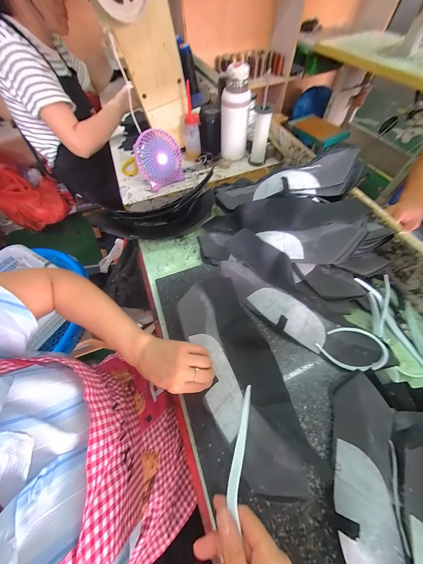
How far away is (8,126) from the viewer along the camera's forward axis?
1.214m

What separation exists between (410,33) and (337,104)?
1.752 ft

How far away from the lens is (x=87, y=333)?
710mm

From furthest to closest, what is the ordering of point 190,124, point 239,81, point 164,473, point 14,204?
point 14,204 > point 190,124 > point 239,81 > point 164,473

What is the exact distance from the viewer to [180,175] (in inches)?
22.80

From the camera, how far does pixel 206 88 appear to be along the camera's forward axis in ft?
2.104

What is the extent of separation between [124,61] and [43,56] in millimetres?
411

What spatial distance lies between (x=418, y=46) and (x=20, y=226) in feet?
9.577

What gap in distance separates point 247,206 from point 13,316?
41.7 centimetres

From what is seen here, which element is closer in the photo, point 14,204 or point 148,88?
point 148,88

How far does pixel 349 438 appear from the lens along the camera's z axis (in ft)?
0.843

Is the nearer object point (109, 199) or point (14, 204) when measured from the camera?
point (109, 199)

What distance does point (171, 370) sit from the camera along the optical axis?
259 millimetres

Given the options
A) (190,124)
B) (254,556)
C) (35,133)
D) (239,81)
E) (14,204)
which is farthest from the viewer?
(14,204)

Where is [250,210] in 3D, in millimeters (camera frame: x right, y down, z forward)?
(86, -156, 407)

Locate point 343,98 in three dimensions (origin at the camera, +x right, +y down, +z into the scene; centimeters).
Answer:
(108.2, -150.2, 151.9)

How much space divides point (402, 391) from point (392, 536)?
151mm

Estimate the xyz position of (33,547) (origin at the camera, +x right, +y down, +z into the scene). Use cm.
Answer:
(-13.8, 20.7, 14.4)

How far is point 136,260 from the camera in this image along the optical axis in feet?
1.737

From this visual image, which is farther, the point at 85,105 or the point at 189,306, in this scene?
the point at 85,105

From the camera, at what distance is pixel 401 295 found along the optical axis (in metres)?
0.404

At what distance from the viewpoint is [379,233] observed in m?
0.364

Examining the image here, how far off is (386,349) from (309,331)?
110mm
